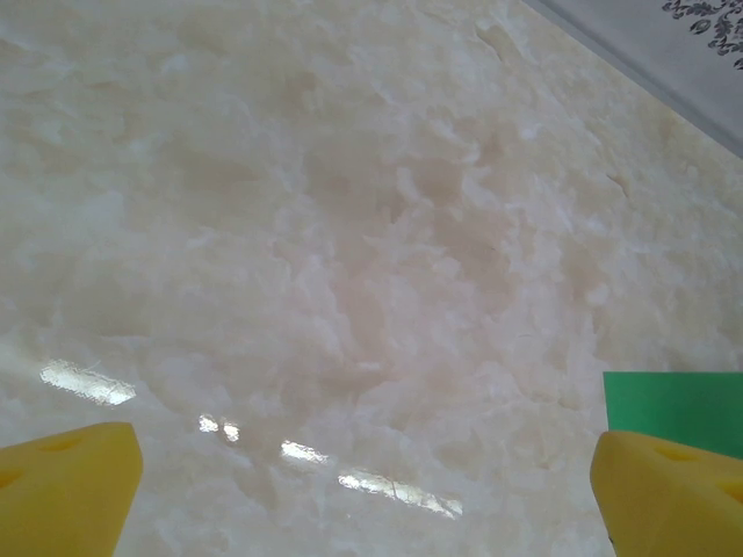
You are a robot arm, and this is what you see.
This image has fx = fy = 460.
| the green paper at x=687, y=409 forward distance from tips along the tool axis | 21.3 cm |
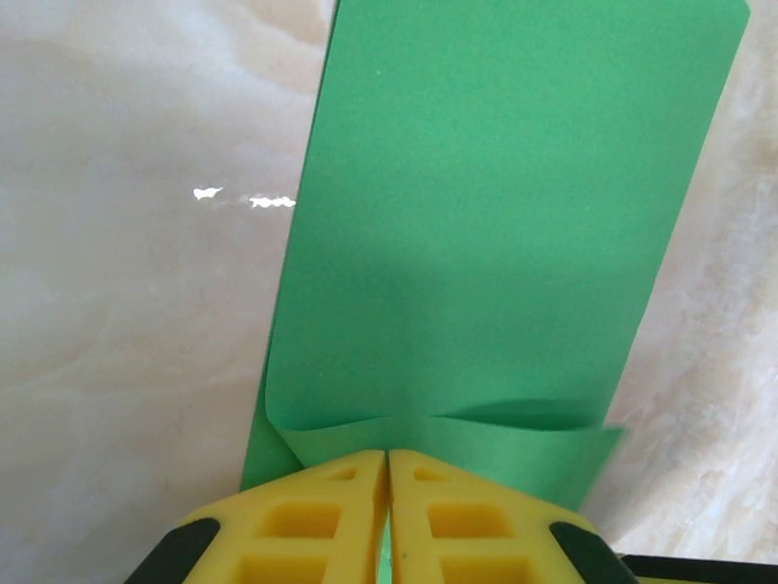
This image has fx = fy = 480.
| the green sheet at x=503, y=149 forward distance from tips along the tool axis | 2.3 cm |
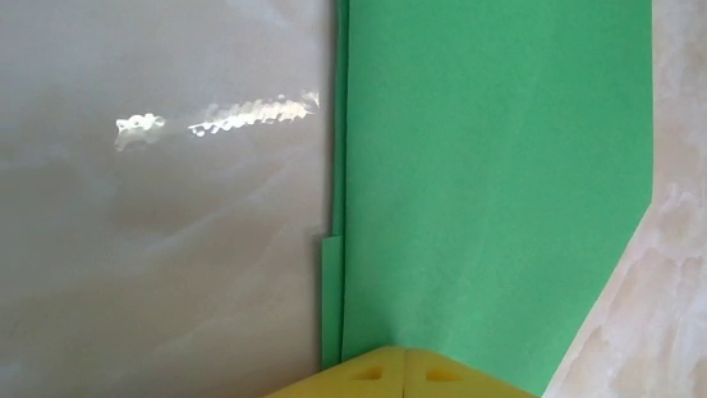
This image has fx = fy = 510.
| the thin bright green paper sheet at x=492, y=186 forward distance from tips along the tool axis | 2.4 cm |
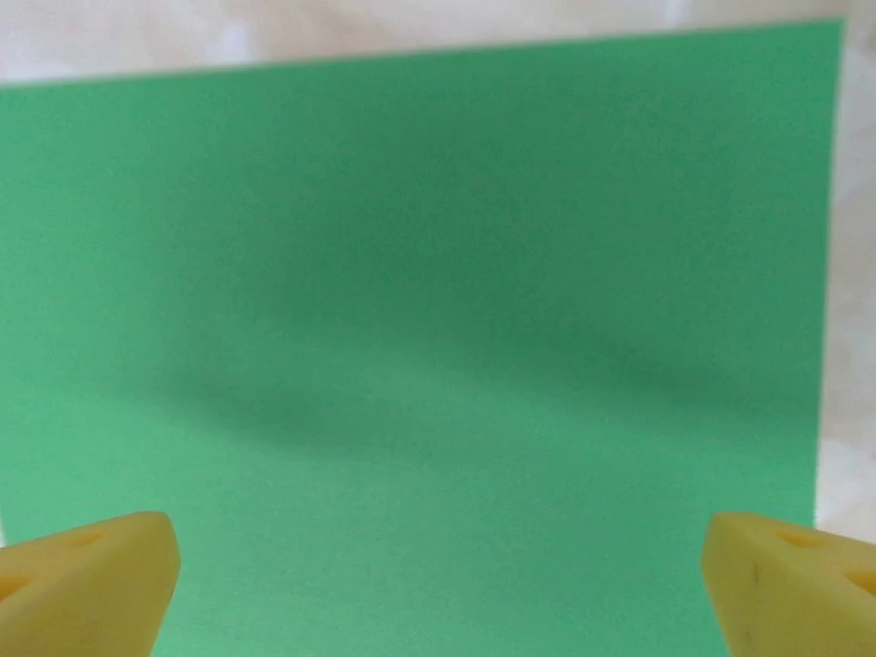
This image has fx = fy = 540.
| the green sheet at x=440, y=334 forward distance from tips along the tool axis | 3.5 cm |
